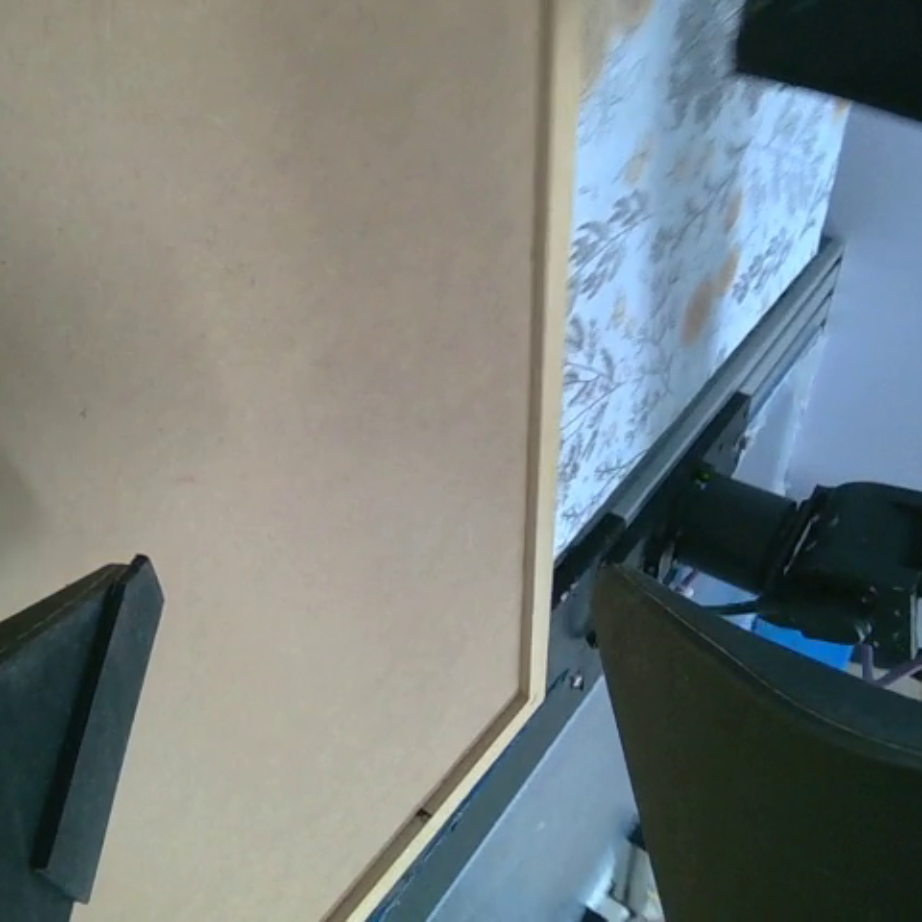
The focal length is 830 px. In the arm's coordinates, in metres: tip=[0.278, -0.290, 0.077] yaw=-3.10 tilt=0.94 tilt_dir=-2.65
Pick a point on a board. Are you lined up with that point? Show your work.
Board: at (64, 283)
Where the gripper would land, going straight down: (139, 459)
Offset right in the picture ~ -0.010 m
Offset up in the picture ~ 0.043 m
Picture right, in the arm's axes = (cos(yaw), sin(yaw)) = (cos(-3.10), sin(-3.10)) = (-0.999, -0.042)
Picture up, in the arm's axes = (-sin(yaw), cos(yaw)) = (0.042, -0.999)
Move = offset right * picture right + offset up * picture up = -0.010 * (-0.999, -0.042) + 0.043 * (0.042, -0.999) = (0.012, -0.043) m
Target = tip + move = (0.278, -0.290) + (0.012, -0.043) = (0.290, -0.333) m
Distance to move = sqrt(0.012**2 + (-0.043)**2) = 0.045 m
Lined up (within 0.02 m)? 0.045 >= 0.02, so no
